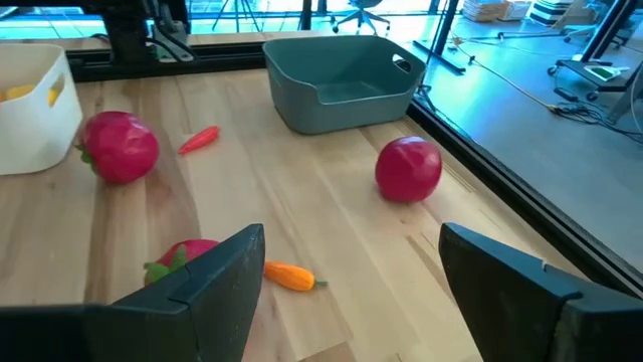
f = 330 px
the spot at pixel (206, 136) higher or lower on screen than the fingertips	higher
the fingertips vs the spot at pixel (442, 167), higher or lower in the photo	lower
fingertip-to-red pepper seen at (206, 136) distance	32.3 centimeters
